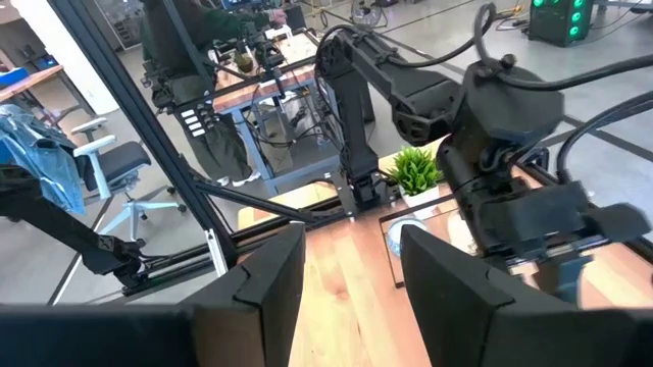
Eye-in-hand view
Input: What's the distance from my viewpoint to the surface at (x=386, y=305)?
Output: From the viewpoint of this photo, the surface at (x=386, y=305) is 605 millimeters away.
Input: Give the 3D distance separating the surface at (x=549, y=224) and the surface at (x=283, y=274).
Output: The actual distance between the surface at (x=549, y=224) and the surface at (x=283, y=274) is close to 260 millimeters.
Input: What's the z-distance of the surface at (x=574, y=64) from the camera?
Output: The surface at (x=574, y=64) lies at roughly 2764 millimeters from the camera.
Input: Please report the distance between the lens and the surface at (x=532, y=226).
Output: The range from the camera to the surface at (x=532, y=226) is 258 millimeters.
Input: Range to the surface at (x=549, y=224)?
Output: Relative to the camera, the surface at (x=549, y=224) sits at a depth of 257 millimeters.
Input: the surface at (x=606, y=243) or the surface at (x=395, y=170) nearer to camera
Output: Between the surface at (x=606, y=243) and the surface at (x=395, y=170), the one more in the foreground is the surface at (x=606, y=243).
